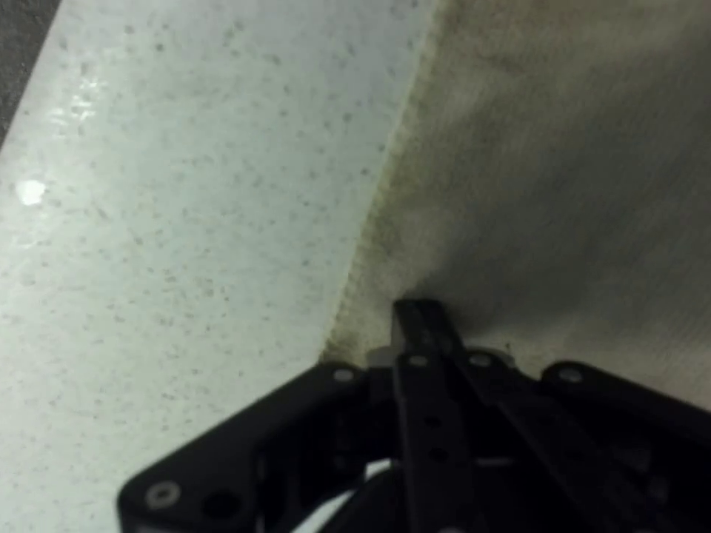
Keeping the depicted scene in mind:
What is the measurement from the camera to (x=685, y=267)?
166 millimetres

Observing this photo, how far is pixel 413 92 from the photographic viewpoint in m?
0.138

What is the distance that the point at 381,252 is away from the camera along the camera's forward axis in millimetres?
160

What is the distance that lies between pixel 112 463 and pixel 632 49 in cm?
21.6

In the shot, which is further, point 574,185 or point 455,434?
point 574,185

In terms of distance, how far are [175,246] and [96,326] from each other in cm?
4.2

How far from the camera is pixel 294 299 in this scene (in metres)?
0.165

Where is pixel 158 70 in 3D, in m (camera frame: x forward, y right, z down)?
(0.130, -0.048, -0.048)

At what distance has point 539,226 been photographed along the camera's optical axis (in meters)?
0.159

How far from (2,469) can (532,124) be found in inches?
8.83

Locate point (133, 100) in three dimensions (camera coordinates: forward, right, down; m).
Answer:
(0.133, -0.056, -0.042)

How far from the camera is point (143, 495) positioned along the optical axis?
0.083 meters

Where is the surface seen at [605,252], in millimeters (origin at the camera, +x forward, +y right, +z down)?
(164, 72, -4)

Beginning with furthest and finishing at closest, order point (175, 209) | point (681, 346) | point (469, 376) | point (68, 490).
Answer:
1. point (68, 490)
2. point (681, 346)
3. point (175, 209)
4. point (469, 376)

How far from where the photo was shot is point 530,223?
0.158 metres

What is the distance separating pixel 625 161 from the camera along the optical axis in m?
0.152

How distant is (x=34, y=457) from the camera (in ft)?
0.653

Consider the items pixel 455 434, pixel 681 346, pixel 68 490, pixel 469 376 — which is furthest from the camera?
pixel 68 490

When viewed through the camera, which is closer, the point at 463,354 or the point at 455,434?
the point at 455,434

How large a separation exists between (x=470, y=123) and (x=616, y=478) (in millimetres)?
91

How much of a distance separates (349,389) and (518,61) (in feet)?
0.295

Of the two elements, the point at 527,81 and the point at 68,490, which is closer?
the point at 527,81
